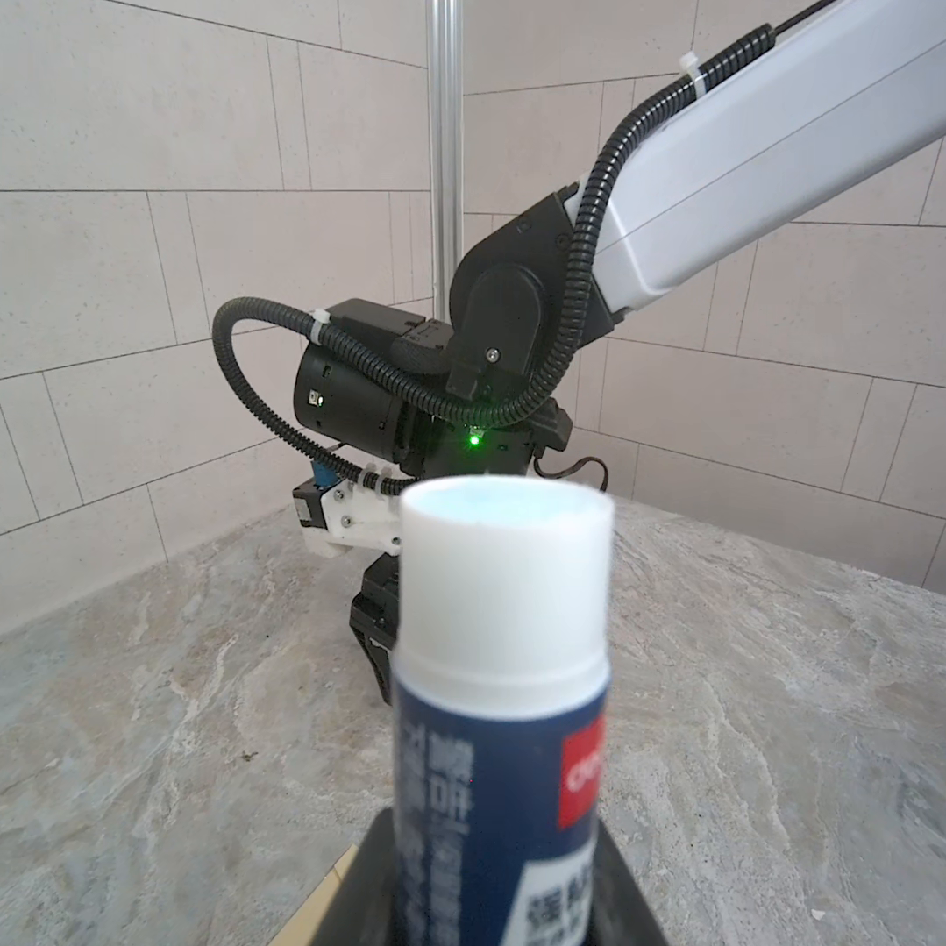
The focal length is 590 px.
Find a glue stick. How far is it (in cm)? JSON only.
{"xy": [501, 665], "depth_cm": 5.4}
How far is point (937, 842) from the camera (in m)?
0.352
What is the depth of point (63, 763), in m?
0.398
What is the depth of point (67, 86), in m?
0.482
